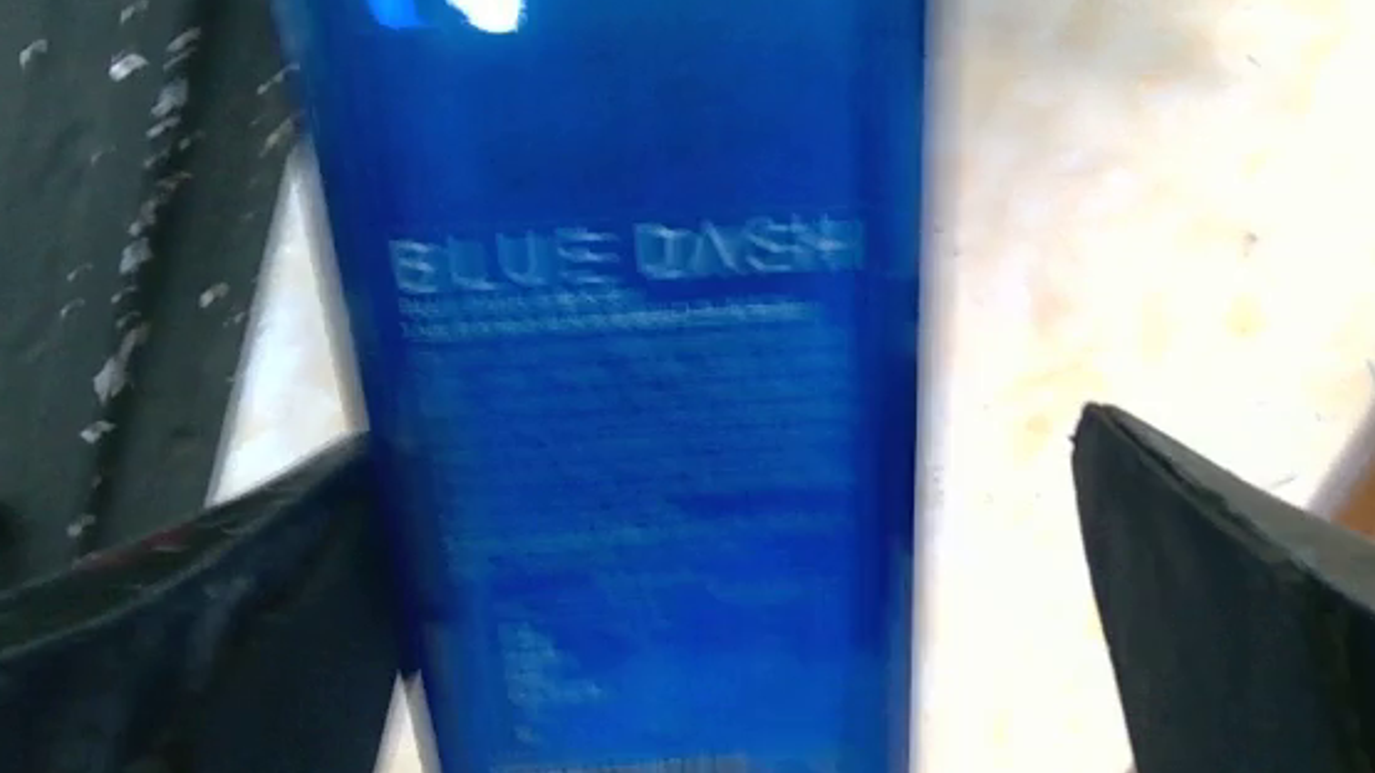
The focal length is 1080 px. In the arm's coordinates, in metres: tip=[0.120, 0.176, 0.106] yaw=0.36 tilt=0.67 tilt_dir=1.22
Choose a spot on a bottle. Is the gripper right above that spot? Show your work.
Bottle: pixel (637, 298)
Where the gripper would land: (767, 427)
Offset right in the picture ≈ -0.027 m
Offset up in the picture ≈ 0.034 m
Picture right, in the arm's axes = (cos(yaw), sin(yaw)) = (cos(0.36), sin(0.36)) = (0.936, 0.352)
Picture up, in the arm's axes = (-sin(yaw), cos(yaw)) = (-0.352, 0.936)
Move = offset right × picture right + offset up × picture up = -0.027 × (0.936, 0.352) + 0.034 × (-0.352, 0.936) = (-0.037, 0.022) m
Goal = tip + move = (0.120, 0.176) + (-0.037, 0.022) = (0.083, 0.198) m
Length of the move = √((-0.037)² + 0.022²) = 0.043 m
Lined up (within 0.02 m)? 0.043 ≥ 0.02, so no
